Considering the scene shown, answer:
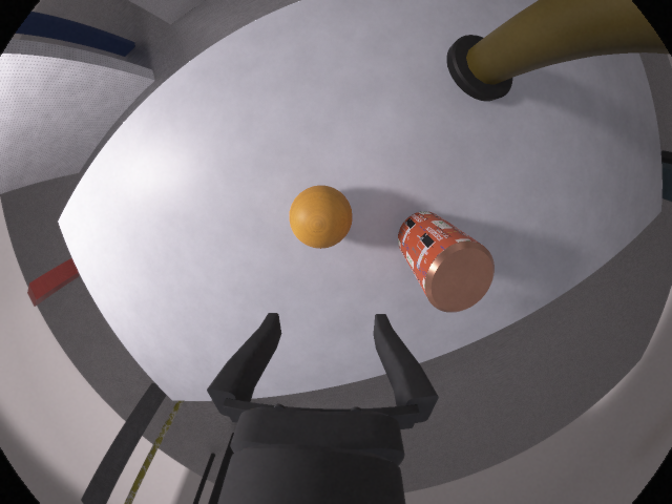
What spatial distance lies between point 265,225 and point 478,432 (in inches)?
100.56

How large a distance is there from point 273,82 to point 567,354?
2.41 m

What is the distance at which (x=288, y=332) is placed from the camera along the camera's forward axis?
0.35m

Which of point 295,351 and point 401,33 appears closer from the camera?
point 401,33

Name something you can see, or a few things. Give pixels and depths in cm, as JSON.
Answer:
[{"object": "can", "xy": [445, 261], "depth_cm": 17.1}, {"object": "ball", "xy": [320, 216], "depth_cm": 22.0}]

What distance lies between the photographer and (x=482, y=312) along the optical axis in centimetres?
32.9

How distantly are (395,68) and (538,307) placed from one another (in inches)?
17.57

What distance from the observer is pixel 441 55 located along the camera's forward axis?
20.5cm

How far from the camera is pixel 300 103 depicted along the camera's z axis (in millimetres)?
239

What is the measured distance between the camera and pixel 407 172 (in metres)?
0.26

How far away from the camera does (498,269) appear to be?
0.30 metres

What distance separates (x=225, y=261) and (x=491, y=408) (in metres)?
2.19

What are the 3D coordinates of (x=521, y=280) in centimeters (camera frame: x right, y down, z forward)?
(29.8, 4.6, 30.7)

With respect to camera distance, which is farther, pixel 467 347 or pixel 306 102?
pixel 467 347

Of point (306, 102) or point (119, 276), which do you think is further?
point (119, 276)

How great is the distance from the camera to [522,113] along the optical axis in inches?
8.65

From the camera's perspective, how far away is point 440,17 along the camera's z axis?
182 millimetres

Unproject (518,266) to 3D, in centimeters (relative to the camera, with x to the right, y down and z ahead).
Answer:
(28.0, 2.2, 29.8)
